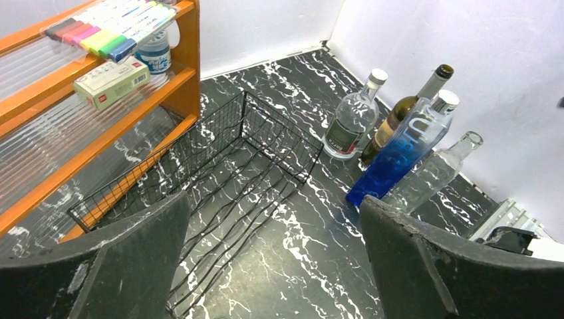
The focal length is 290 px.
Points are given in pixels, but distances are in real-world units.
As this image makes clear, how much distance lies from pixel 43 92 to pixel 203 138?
380 mm

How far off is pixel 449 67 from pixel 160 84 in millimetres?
530

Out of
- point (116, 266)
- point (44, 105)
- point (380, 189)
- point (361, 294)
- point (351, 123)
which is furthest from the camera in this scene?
point (351, 123)

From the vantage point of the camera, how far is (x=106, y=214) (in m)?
0.53

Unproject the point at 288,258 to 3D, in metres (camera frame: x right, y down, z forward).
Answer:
(0.022, 0.185, 0.553)

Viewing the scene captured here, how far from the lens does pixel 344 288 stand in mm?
541

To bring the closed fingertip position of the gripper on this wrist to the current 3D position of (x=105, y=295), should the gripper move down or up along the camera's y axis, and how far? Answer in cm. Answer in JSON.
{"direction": "down", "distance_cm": 1.9}

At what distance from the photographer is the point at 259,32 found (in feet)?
2.71

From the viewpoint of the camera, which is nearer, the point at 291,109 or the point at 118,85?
the point at 118,85

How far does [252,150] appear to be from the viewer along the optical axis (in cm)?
68.6

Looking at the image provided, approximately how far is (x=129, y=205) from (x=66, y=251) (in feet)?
1.75

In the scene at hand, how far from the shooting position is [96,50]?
13.30 inches

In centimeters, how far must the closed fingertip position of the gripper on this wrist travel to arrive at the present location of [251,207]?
45.9

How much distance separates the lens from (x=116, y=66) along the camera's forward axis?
0.49 metres

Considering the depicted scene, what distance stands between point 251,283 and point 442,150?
0.42m

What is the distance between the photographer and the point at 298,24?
0.90m

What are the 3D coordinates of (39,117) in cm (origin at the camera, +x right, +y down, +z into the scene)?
(-37.4, -7.0, 44.8)

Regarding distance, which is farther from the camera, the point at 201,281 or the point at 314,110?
the point at 314,110

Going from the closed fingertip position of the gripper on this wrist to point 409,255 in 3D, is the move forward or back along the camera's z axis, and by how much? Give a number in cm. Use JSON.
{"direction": "back", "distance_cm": 5.8}

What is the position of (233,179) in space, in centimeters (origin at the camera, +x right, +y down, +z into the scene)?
(-9.5, 3.6, 62.9)

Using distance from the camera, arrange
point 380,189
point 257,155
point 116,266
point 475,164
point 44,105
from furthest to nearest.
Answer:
point 475,164 > point 257,155 > point 380,189 > point 44,105 > point 116,266

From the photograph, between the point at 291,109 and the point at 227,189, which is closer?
the point at 227,189

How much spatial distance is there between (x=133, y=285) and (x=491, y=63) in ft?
2.75

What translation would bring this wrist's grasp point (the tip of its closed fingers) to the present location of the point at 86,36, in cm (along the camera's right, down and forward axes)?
(-23.2, -17.3, 19.9)

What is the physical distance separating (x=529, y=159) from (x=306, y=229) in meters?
0.57

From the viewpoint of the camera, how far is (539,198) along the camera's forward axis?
0.70m

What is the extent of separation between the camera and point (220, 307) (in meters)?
0.48
